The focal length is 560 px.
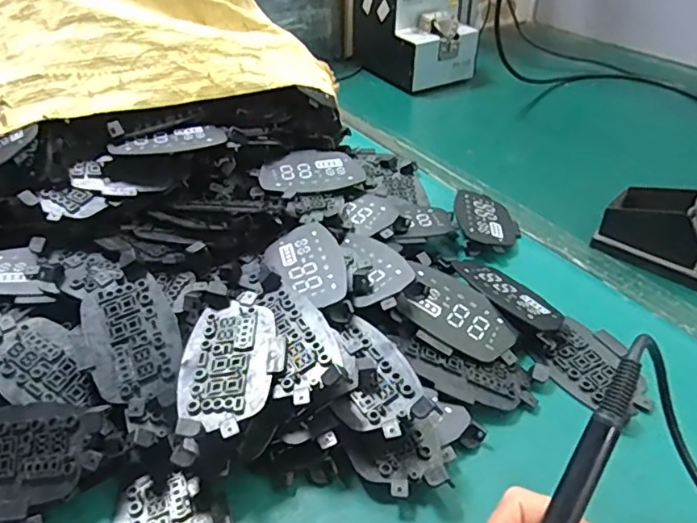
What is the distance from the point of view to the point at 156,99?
1.692ft

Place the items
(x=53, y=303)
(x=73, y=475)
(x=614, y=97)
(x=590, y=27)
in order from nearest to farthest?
(x=73, y=475) → (x=53, y=303) → (x=614, y=97) → (x=590, y=27)

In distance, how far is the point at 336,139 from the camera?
0.658 meters

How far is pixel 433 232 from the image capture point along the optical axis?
1.801 feet

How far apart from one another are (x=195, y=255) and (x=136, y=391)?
0.123 m

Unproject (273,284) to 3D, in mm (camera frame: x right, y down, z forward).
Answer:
(-57, 17, 422)

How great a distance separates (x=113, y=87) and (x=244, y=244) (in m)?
0.189

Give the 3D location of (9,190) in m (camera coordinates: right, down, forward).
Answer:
(-0.288, -0.060, 0.462)

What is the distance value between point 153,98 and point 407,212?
0.881 ft

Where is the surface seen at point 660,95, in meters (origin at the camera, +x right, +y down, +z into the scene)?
(0.474, -0.253, 0.879)

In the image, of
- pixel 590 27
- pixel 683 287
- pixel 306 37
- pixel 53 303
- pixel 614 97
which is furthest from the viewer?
pixel 590 27

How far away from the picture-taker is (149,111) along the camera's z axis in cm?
51.7

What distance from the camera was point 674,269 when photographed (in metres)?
0.523

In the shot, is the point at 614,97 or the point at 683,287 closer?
the point at 683,287

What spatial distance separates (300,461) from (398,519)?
0.071 metres

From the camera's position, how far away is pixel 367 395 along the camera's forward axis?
364mm

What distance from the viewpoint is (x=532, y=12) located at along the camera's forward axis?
3.924 ft

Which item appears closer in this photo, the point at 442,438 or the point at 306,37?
the point at 442,438

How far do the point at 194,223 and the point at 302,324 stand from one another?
5.85 inches

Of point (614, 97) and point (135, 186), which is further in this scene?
point (614, 97)

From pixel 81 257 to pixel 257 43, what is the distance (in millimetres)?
283

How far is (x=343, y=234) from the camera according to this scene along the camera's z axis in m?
0.493

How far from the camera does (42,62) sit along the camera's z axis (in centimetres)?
48.2
